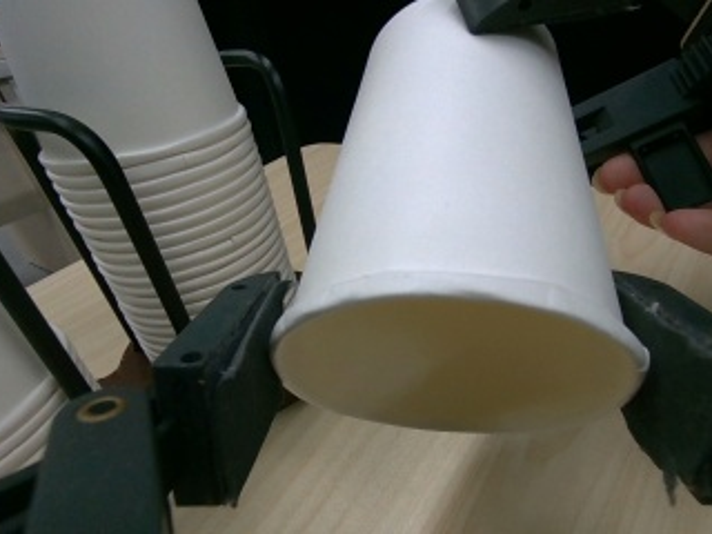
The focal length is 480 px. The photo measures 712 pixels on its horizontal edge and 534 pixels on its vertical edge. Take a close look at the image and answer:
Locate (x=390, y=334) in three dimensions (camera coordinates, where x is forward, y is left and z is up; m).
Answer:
(0.066, -0.005, -0.009)

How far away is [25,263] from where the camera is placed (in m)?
1.829

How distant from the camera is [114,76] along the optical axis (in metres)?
0.155

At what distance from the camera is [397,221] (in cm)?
6.5

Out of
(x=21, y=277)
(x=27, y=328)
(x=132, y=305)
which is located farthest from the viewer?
(x=21, y=277)

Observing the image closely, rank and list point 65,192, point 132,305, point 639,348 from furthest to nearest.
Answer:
1. point 132,305
2. point 65,192
3. point 639,348

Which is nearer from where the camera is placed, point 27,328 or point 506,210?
point 506,210

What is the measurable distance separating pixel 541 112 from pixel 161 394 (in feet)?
0.241

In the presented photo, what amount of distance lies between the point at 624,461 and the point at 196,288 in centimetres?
16.6

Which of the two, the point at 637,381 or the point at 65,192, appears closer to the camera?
the point at 637,381

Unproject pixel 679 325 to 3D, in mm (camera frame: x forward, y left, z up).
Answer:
(66, -48, -9)

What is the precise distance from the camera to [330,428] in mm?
194

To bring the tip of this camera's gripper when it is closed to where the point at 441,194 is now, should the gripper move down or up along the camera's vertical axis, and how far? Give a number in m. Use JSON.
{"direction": "up", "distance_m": 0.017}

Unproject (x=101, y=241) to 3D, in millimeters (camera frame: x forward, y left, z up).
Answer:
(183, 91, 9)

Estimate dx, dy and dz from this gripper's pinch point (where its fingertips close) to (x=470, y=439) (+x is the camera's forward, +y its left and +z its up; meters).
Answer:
(0.065, -0.022, -0.057)

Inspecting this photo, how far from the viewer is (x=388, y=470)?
0.566 feet

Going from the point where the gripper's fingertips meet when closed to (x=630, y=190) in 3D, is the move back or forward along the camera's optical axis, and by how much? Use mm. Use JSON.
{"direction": "forward", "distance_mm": 42}

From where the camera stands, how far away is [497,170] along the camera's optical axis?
68 millimetres

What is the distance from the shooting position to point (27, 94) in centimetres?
16.2

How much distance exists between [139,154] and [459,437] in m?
0.149

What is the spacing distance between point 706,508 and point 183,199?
19.6cm

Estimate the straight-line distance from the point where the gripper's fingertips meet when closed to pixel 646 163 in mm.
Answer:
95

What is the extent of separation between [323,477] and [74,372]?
0.089 metres

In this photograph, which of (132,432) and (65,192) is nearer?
(132,432)

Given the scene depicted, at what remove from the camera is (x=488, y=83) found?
79 millimetres

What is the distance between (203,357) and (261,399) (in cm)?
1.7

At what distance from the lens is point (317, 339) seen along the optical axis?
0.231ft
